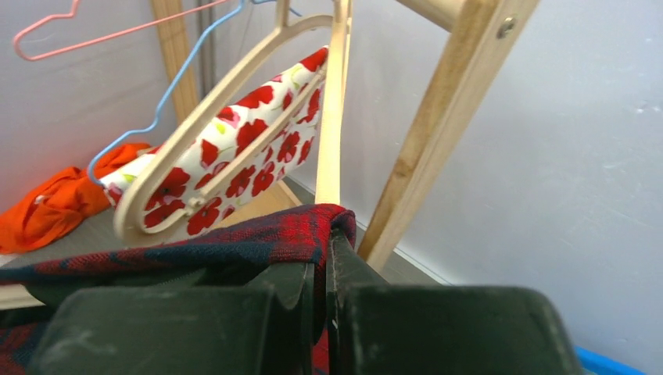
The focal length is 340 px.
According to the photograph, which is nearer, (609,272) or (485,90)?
(485,90)

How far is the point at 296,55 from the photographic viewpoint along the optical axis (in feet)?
2.224

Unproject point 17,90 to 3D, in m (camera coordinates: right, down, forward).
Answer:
(-0.485, -0.159, 0.524)

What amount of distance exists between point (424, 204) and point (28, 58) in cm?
70.1

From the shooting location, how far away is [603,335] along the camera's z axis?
0.600 metres

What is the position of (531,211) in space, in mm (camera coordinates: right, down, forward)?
(340, 33, 561)

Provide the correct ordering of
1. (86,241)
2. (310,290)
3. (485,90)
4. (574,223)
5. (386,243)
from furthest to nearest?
(86,241)
(574,223)
(386,243)
(485,90)
(310,290)

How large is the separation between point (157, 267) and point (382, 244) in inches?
8.71

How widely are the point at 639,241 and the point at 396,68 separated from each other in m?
0.447

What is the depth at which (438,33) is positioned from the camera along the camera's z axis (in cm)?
50.5

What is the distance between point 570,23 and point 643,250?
346mm

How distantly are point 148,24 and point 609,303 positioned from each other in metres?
0.908

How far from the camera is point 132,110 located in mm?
705

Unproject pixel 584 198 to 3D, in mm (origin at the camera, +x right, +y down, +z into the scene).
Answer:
(386, 11, 502)

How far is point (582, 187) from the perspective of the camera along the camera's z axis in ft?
1.629

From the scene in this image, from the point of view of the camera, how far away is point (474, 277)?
70.0cm

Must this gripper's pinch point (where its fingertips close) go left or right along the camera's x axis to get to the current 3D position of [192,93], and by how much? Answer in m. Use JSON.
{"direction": "left", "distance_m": 0.270}

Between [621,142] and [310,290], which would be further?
[621,142]

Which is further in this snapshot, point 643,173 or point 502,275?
point 502,275

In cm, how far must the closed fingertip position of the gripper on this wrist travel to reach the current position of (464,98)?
12.1

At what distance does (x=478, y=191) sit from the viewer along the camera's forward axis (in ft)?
1.958

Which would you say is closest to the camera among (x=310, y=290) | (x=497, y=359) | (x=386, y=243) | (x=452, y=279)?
(x=497, y=359)

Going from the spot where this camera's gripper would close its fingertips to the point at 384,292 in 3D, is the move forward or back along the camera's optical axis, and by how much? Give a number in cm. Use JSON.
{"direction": "back", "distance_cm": 11.5}

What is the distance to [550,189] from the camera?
1.722ft

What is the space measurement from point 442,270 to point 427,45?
46.7 cm

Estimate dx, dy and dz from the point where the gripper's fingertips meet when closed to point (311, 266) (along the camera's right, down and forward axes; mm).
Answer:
(-1, 3, -54)

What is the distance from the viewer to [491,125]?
52.6 cm
